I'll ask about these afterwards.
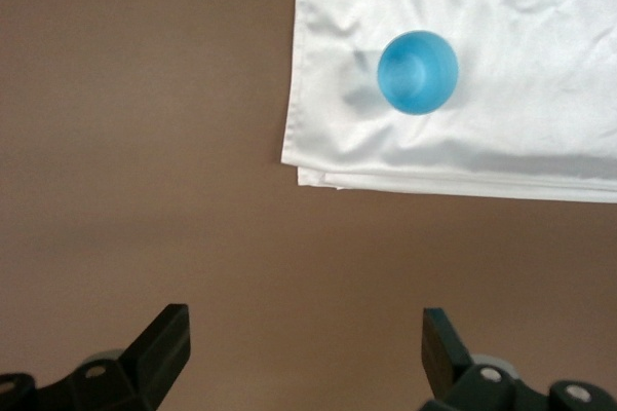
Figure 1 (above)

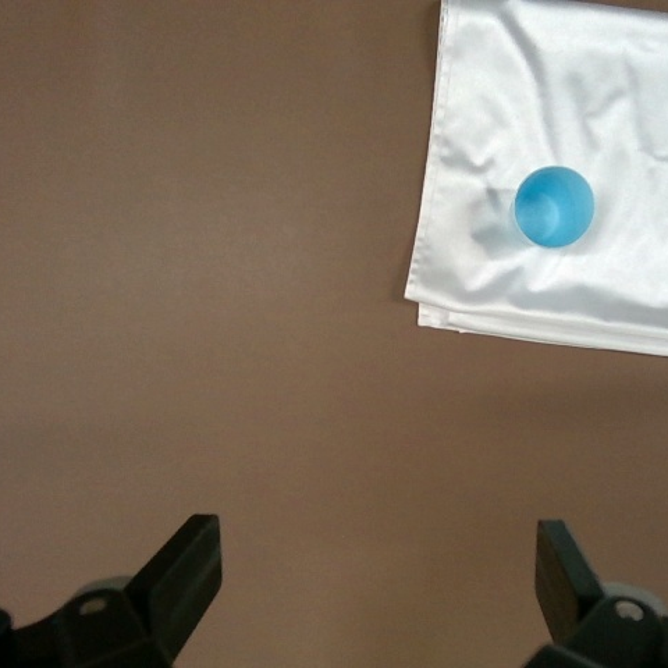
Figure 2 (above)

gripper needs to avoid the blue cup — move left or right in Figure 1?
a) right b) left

b

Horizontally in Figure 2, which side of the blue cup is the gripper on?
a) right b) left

b

